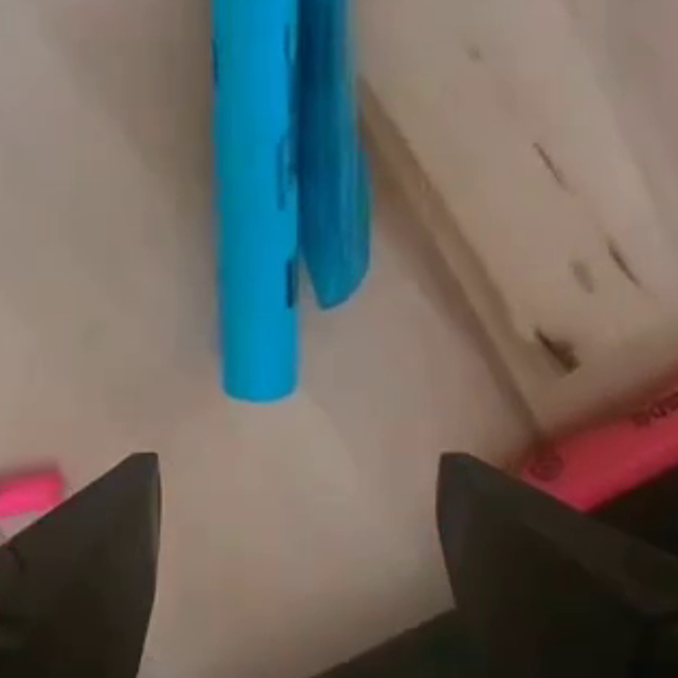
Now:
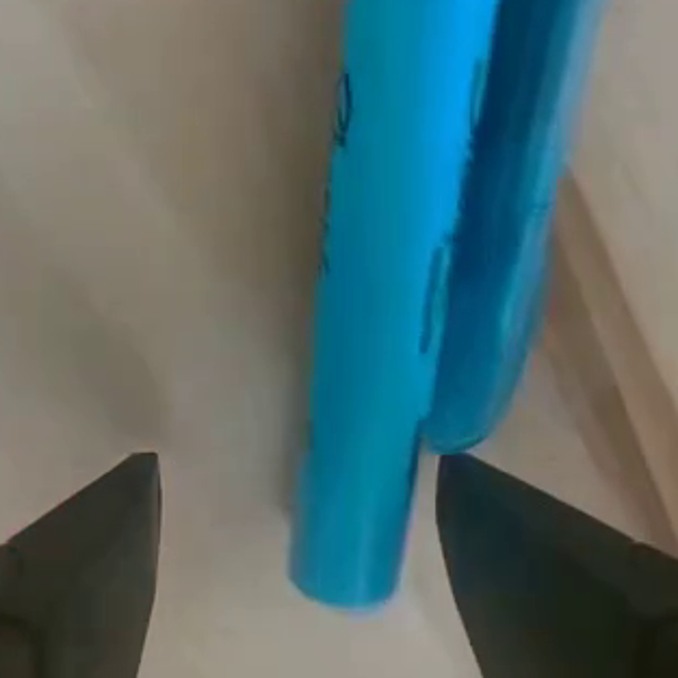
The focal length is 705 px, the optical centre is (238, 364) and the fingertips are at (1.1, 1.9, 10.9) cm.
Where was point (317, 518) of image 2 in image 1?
[232, 342]
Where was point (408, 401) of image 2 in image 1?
[274, 242]
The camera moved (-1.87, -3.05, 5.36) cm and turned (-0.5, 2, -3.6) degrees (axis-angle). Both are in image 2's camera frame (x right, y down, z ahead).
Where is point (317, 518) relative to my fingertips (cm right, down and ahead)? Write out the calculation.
Match in image 1: (232, 342)
Lens distortion: small
Without the rotation = (232, 342) rotated by (0.5, -2, 3.6) degrees = (209, 335)
Parallax in y = 335 − 518 = -183 px
Pixels from centre = 335 − 364 = -29 px
Depth = (focal length × move down − pixels from centre × move ahead) / parallax = (705 × (-3.05) − (-29) × 5.36) / (-183) = (-2150.25 − (-155.44)) / (-183) = -1994.81 / (-183) = 10.9 cm
Right of the camera = (x − centre x) × depth / focal length = (317 − 238) × 10.9 / 705 = 1.2 cm
Down from the camera = (y − centre y) × depth / focal length = (518 − 364) × 10.9 / 705 = 2.4 cm
From the fingertips = (right, down, depth) − fingertips = (1.2, 2.4, 10.9) − (1.1, 1.9, 10.9) = (0.1, 0.5, 0.0) cm
Is that point where the fingertips would close? yes
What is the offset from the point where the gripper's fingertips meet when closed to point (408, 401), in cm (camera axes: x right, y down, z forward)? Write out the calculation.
Match in image 1: (274, 242)
Lens distortion: small
Without the rotation = (274, 242) rotated by (0.5, -2, 3.6) degrees = (257, 238)
Parallax in y = 238 − 401 = -163 px
Pixels from centre = 238 − 364 = -126 px
Depth = (focal length × move down − pixels from centre × move ahead) / parallax = (705 × (-3.05) − (-126) × 5.36) / (-163) = (-2150.25 − (-675.36)) / (-163) = -1474.89 / (-163) = 9.0 cm
Right of the camera = (x − centre x) × depth / focal length = (408 − 238) × 9.0 / 705 = 2.2 cm
Down from the camera = (y − centre y) × depth / focal length = (401 − 364) × 9.0 / 705 = 0.5 cm
From the fingertips = (right, down, depth) − fingertips = (2.2, 0.5, 9.0) − (1.1, 1.9, 10.9) = (1.1, -1.4, -1.9) cm
Is that point where the fingertips would close? no
